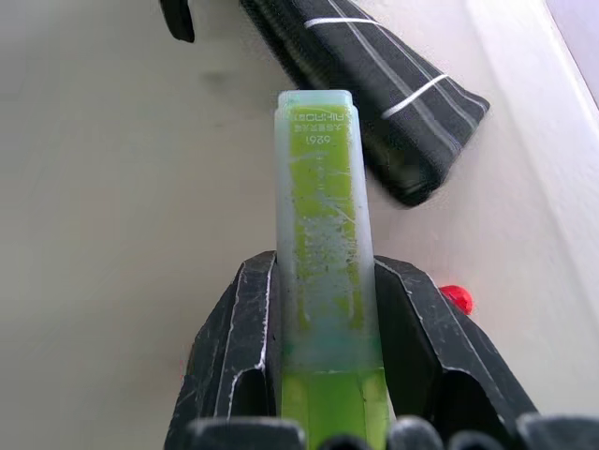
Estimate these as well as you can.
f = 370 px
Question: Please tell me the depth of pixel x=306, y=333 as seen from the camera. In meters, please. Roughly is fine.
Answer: 0.08m.

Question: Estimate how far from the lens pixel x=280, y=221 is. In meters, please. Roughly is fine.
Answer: 0.09m.

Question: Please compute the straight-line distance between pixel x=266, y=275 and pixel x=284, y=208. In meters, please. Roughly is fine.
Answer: 0.02m.

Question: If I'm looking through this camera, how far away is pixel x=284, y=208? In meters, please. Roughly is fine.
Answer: 0.09m.

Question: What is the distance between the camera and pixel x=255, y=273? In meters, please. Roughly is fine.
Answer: 0.08m.

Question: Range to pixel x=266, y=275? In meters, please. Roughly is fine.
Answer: 0.08m.

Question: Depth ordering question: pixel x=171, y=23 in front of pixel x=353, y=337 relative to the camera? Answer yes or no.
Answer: No.

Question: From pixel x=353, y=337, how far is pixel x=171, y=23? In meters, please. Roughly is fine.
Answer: 0.16m.

